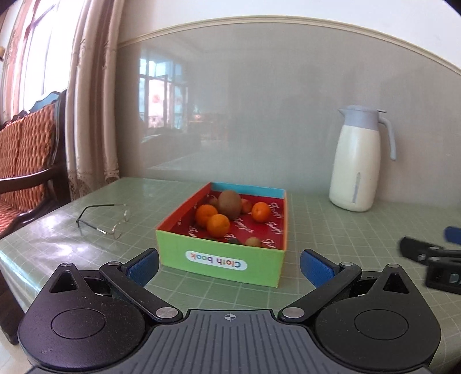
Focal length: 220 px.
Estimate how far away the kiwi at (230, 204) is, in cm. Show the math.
Real size ≈ 5.1 cm
Endpoints: (218, 196), (240, 211)
Apparent size = √((240 − 218)² + (211 − 196)²) = 27 px
Depth = focal length × real size / apparent size = 220 × 5.1 / 27 = 41.6 cm
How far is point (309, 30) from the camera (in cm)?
45.6
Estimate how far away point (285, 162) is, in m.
0.612
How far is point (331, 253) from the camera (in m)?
0.320
